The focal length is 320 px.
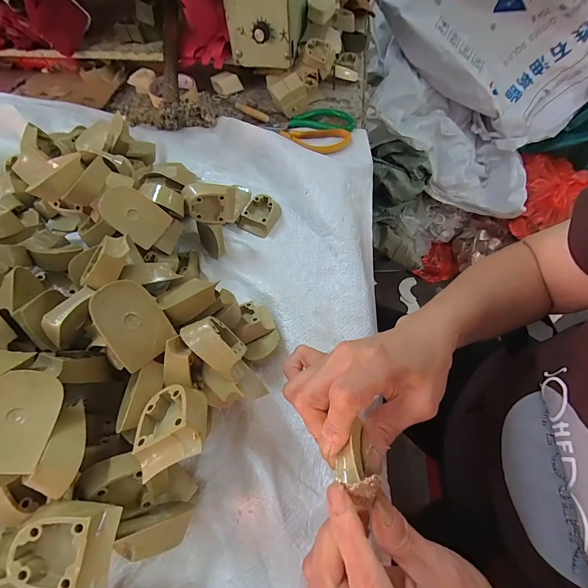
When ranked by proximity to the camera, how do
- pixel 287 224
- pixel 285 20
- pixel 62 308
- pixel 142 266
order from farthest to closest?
pixel 285 20, pixel 287 224, pixel 142 266, pixel 62 308

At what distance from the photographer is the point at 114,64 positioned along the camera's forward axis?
1.993 feet

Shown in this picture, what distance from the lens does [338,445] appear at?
0.176 meters

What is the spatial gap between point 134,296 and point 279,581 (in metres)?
0.219

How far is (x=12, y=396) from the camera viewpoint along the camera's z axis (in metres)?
0.196

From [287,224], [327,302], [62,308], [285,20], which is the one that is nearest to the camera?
[62,308]

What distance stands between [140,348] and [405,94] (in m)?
1.056

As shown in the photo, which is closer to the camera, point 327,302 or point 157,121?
point 327,302

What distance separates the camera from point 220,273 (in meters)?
0.363

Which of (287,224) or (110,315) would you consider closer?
(110,315)

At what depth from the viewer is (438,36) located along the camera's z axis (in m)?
0.889

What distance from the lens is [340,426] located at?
0.173 metres

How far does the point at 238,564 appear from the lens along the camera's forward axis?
0.227m

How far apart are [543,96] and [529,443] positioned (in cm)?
122.7

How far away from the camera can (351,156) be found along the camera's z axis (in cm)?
45.6

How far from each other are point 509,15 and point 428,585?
1.365m

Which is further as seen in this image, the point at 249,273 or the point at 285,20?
the point at 285,20

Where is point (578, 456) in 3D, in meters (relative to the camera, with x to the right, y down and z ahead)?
(0.183, 0.104, 0.202)

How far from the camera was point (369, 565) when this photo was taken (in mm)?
150

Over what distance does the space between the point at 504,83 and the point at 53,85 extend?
1.263 m

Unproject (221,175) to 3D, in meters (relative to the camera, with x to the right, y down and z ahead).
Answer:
(-0.104, -0.170, 0.455)

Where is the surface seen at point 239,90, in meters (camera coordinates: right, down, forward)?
(-0.100, -0.374, 0.579)

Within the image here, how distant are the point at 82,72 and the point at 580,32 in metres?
1.344
